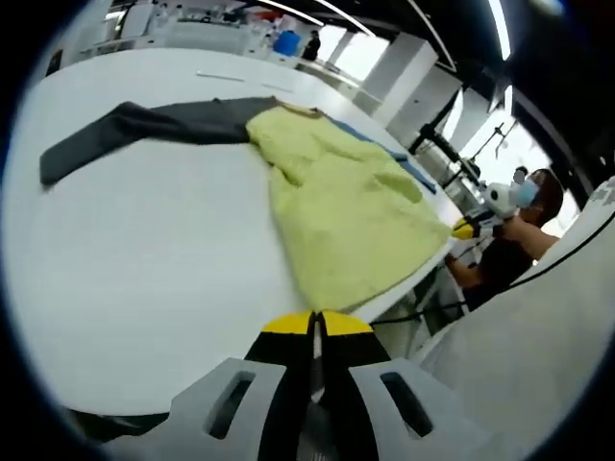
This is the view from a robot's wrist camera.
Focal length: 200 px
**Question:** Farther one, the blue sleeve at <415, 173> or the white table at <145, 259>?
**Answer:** blue sleeve

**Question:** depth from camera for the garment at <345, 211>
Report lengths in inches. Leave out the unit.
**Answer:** 9.0

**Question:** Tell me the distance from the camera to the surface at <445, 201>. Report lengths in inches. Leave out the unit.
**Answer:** 21.3

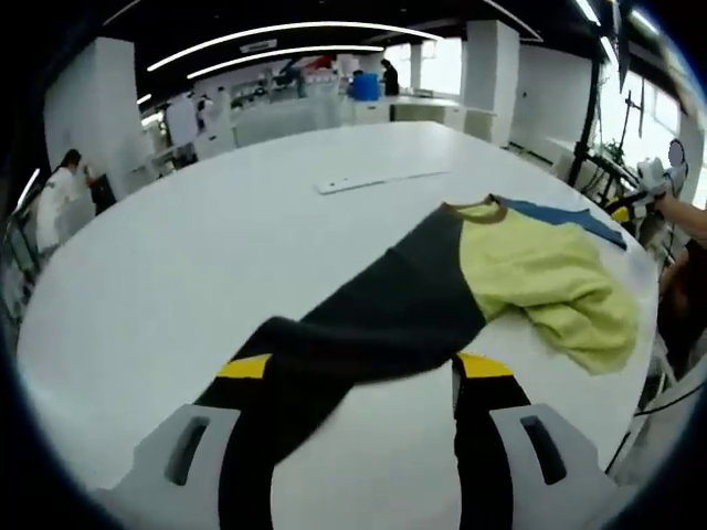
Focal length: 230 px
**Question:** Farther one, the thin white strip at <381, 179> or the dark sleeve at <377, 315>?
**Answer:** thin white strip

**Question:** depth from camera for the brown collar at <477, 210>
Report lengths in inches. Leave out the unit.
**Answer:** 13.8

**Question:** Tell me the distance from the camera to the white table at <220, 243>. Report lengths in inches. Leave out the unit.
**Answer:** 12.2

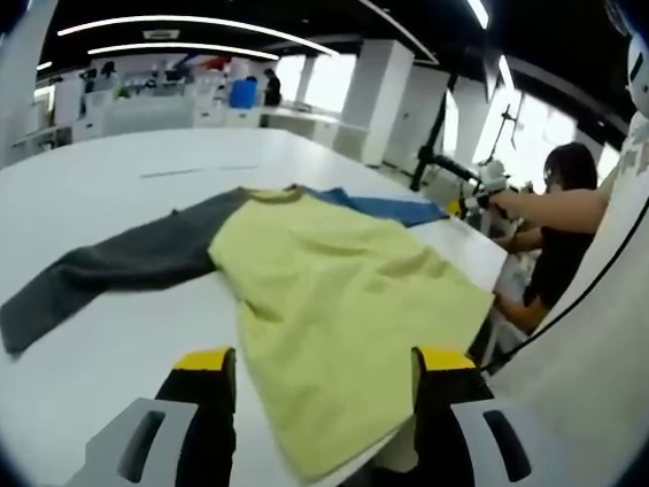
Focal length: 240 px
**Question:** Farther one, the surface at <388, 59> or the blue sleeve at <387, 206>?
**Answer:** surface at <388, 59>

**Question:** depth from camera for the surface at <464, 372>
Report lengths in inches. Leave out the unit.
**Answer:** 3.1

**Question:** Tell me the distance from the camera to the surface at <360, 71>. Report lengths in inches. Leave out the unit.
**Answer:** 143.5

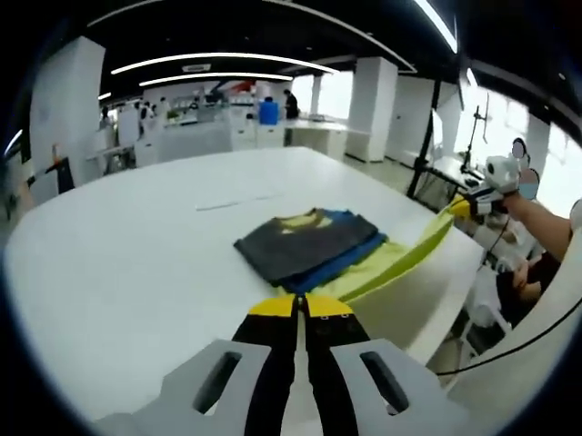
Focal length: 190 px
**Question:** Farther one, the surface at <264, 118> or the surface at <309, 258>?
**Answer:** surface at <264, 118>

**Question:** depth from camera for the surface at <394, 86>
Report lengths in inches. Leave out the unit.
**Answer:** 131.5

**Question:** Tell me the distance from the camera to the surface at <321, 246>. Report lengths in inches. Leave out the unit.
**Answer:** 15.5

